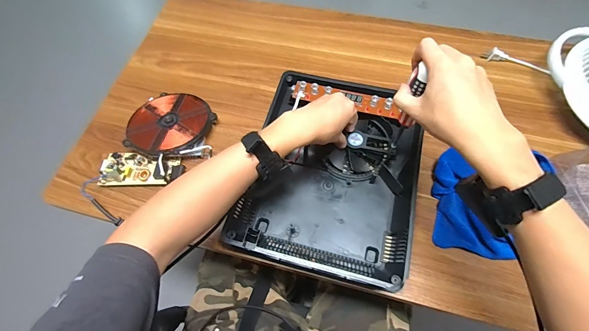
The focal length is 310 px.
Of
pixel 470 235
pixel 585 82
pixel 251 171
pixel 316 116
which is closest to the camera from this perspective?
pixel 251 171

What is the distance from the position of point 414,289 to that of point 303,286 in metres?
0.597

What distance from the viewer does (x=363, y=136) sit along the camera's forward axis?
0.539 meters

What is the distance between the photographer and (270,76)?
0.669 meters

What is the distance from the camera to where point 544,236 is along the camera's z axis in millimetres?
273

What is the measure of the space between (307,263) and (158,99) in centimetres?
44.0

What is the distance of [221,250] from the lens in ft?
1.693

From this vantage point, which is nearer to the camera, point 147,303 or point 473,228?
point 147,303

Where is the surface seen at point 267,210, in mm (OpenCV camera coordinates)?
(-45, 75, 519)

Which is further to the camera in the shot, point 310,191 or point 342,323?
point 342,323

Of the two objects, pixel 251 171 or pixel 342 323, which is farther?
pixel 342 323

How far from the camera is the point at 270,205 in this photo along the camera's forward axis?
0.524 meters

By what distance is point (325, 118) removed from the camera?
0.434 meters

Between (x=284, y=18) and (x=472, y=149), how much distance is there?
0.578 meters

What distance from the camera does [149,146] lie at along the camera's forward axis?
56.0 cm

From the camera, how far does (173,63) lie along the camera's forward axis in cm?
69.0

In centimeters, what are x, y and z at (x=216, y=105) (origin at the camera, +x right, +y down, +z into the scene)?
(-15.9, -12.4, 63.8)

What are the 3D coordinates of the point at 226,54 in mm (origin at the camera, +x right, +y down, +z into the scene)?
(-152, -247, 692)

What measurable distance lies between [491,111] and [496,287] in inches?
11.65

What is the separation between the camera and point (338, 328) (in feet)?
1.973

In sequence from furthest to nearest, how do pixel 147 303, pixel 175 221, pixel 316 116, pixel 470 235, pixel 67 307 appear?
pixel 470 235, pixel 316 116, pixel 175 221, pixel 147 303, pixel 67 307

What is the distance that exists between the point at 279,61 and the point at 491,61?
448 millimetres
